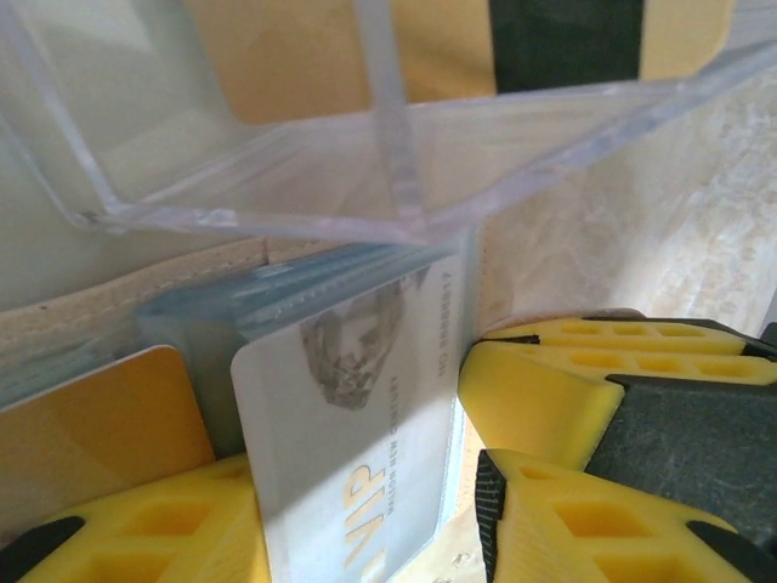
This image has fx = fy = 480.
Query: Suppose the orange card at (x=97, y=425) were carried across to the other side of the gripper. Would the gripper then be to the left of it, as the camera sees it?
Result: yes
Query: If a scanner swept across the photo starting from its left edge, which would it reach first, the orange card at (x=97, y=425) or the white card at (x=352, y=450)?
Result: the orange card
